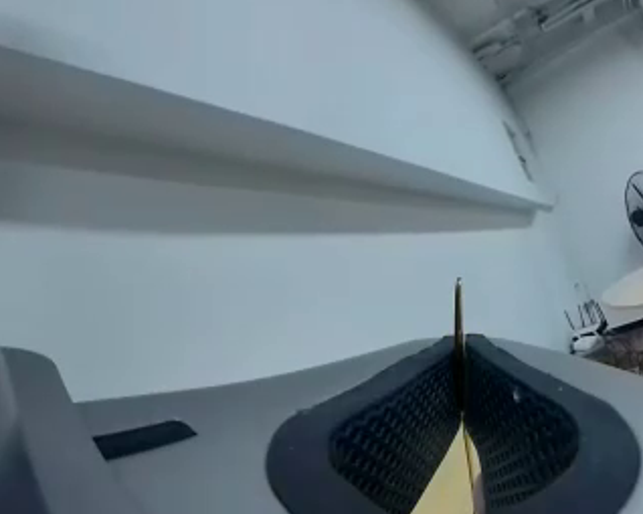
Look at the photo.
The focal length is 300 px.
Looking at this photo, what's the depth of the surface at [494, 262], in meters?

1.355 meters or so.

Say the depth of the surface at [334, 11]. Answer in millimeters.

Somewhere near 775 millimeters.

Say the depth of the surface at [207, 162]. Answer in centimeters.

Approximately 61.1 centimeters.

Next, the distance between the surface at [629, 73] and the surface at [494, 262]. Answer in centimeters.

Straight line: 268.7 centimeters.

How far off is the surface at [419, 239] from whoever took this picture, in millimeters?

Its depth is about 1001 millimeters.

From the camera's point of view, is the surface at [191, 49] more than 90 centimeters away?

Nope.

